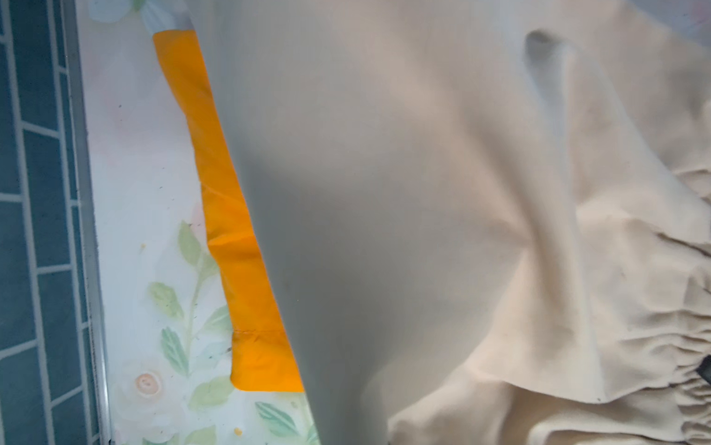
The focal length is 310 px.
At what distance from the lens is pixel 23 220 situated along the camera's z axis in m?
0.296

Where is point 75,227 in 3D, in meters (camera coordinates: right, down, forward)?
(-0.291, 0.006, 0.337)

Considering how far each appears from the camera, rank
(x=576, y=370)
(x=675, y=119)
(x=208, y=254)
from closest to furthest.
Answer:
(x=576, y=370) → (x=675, y=119) → (x=208, y=254)

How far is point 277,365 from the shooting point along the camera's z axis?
27.2 cm

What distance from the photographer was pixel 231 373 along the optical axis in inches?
11.01

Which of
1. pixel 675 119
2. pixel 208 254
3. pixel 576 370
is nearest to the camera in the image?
pixel 576 370

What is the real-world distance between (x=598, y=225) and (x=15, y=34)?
1.560 feet

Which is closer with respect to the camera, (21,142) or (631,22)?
(631,22)

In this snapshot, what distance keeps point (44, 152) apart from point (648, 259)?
1.581ft

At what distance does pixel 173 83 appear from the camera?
0.818 ft

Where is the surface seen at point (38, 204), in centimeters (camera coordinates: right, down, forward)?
(-30.0, -1.5, 30.9)

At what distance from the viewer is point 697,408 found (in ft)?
0.449

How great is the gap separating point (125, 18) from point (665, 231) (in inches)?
16.37

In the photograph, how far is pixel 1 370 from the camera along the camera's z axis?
26.8cm

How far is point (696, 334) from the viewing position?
0.146 meters

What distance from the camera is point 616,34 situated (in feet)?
0.573

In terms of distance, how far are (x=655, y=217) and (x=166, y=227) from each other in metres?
0.353

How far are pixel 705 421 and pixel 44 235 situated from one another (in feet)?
1.651

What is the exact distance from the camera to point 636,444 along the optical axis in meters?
0.144

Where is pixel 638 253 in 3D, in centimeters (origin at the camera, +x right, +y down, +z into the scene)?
(14.4, 1.5, 15.4)

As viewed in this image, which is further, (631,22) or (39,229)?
(39,229)

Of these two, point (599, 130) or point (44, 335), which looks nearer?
point (599, 130)

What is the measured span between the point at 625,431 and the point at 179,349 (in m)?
0.340
